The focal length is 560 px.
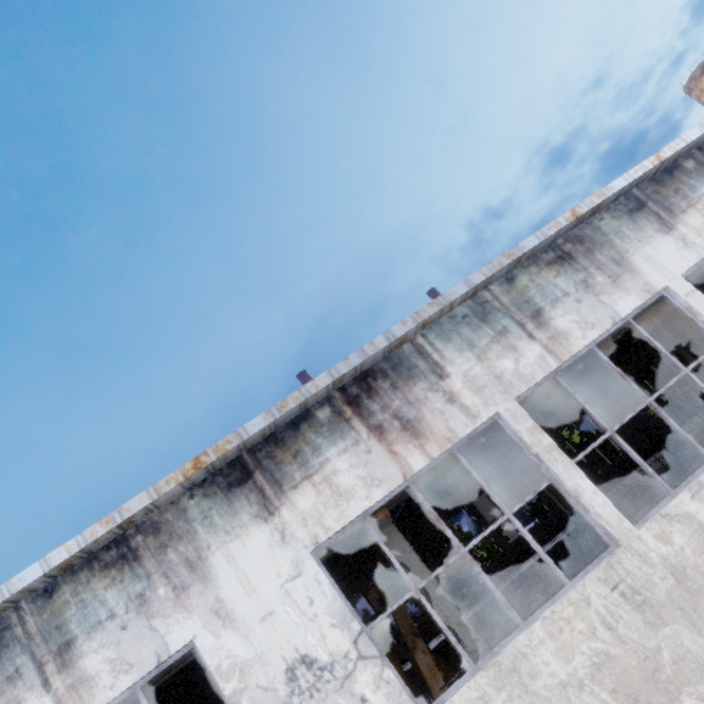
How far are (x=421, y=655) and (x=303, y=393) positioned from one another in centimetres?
661

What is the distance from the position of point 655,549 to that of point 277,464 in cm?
573

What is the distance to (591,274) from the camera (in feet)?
34.2

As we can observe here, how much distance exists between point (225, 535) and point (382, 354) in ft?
12.5

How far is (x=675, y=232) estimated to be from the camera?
35.7ft

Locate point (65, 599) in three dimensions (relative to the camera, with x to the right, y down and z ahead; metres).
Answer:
(-4.09, 3.56, 7.64)

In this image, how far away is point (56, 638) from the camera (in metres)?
7.41

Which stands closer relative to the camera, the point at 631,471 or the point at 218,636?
the point at 218,636

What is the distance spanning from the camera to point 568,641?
7535mm

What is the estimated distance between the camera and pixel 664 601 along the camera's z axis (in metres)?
7.81

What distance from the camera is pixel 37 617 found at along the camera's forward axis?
24.7 feet

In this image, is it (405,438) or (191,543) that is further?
(405,438)

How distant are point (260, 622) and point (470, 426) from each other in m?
4.33

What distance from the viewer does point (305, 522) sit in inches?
323

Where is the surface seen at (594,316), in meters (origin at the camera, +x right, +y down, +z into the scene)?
(4.22, -0.57, 10.00)

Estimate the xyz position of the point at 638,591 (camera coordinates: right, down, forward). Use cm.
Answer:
(404, 343, 787)

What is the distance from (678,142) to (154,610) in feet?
41.0

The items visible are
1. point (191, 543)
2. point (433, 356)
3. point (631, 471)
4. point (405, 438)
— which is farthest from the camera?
point (631, 471)

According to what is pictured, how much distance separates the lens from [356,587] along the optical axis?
2250 centimetres

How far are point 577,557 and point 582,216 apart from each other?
20040mm

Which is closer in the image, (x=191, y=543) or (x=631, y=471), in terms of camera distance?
(x=191, y=543)

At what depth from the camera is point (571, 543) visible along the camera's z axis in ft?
84.5

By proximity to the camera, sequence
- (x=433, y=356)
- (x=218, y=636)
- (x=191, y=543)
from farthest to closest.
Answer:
(x=433, y=356), (x=191, y=543), (x=218, y=636)
